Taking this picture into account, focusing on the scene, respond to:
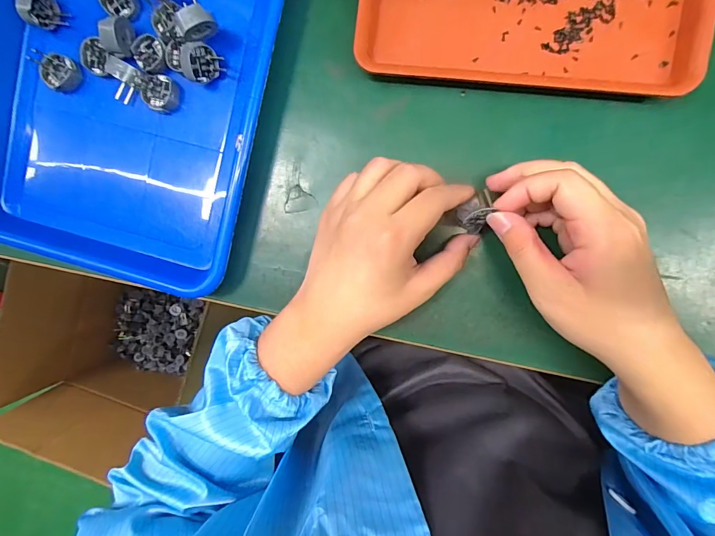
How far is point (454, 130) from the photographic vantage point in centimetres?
30.7

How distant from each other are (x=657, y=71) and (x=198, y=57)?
33.8cm

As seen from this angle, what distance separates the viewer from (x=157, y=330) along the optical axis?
1033mm

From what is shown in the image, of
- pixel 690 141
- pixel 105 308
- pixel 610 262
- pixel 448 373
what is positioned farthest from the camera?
pixel 105 308

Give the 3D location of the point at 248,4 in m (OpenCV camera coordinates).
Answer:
(-0.086, -0.208, 0.304)

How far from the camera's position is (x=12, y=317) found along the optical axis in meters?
0.734

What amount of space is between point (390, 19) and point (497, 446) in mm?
340

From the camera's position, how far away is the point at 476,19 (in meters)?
0.288

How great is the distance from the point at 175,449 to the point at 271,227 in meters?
0.189

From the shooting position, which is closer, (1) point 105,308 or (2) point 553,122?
(2) point 553,122

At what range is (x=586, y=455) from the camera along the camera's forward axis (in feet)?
1.080

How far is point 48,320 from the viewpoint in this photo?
84.2cm

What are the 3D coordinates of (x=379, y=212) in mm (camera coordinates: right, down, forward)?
(14, -36, 248)

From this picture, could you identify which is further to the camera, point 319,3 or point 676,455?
point 319,3

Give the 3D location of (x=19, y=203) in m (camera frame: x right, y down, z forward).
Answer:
(-0.315, -0.060, 0.360)

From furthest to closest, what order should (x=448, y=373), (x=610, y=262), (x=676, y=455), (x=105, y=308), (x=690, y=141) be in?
1. (x=105, y=308)
2. (x=448, y=373)
3. (x=690, y=141)
4. (x=676, y=455)
5. (x=610, y=262)

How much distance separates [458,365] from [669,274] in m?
0.185

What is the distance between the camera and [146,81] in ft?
1.028

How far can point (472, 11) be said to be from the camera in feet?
0.947

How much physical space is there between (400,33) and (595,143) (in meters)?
0.169

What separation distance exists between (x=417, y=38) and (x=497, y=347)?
0.248 meters

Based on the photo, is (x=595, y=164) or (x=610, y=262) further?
(x=595, y=164)

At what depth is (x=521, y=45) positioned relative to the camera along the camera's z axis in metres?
0.285
